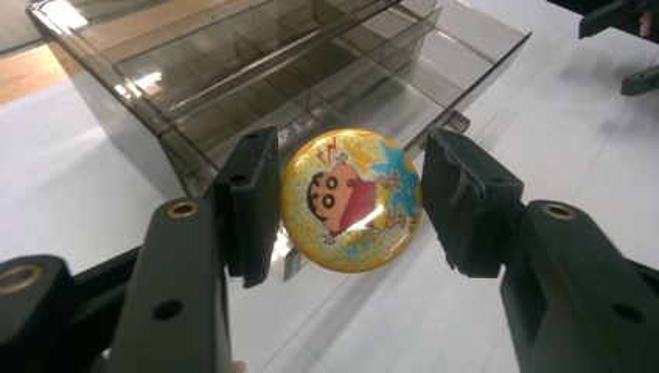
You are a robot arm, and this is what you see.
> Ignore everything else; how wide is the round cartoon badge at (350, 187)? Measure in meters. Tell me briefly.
Something like 0.04 m.
